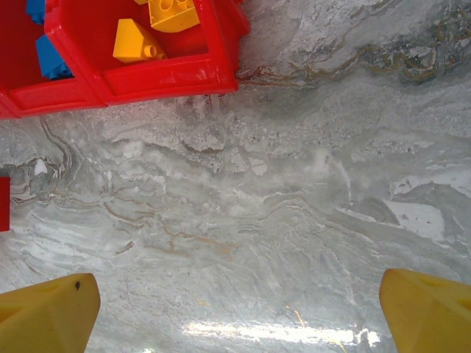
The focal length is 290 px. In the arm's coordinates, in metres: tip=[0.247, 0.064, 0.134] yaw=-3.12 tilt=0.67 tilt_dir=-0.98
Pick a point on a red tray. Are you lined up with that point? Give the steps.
Red tray: pixel (202, 62)
Going straight down, the gripper lands at: (306, 242)
Offset right in the picture ≈ -0.054 m
Offset up in the picture ≈ 0.122 m
Picture right, in the arm's axes = (cos(yaw), sin(yaw)) = (cos(-3.12), sin(-3.12)) = (-1.000, -0.022)
Picture up, in the arm's axes = (-sin(yaw), cos(yaw)) = (0.022, -1.000)
Move = offset right · picture right + offset up · picture up = -0.054 · (-1.000, -0.022) + 0.122 · (0.022, -1.000) = (0.057, -0.121) m
New position = tip + move = (0.247, 0.064) + (0.057, -0.121) = (0.304, -0.057) m
Distance to move = √(0.057² + (-0.121)²) = 0.134 m
Lined up (within 0.02 m)? 0.134 ≥ 0.02, so no
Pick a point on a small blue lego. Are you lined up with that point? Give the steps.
Small blue lego: pixel (34, 12)
Going straight down, the gripper lands at: (306, 242)
Offset right in the picture ≈ -0.245 m
Offset up in the picture ≈ 0.220 m
Picture right, in the arm's axes = (cos(yaw), sin(yaw)) = (cos(-3.12), sin(-3.12)) = (-1.000, -0.022)
Picture up, in the arm's axes = (-sin(yaw), cos(yaw)) = (0.022, -1.000)
Move = offset right · picture right + offset up · picture up = -0.245 · (-1.000, -0.022) + 0.220 · (0.022, -1.000) = (0.250, -0.215) m
New position = tip + move = (0.247, 0.064) + (0.250, -0.215) = (0.497, -0.151) m
Distance to move = √(0.250² + (-0.215)²) = 0.330 m
Lined up (within 0.02 m)? 0.330 ≥ 0.02, so no
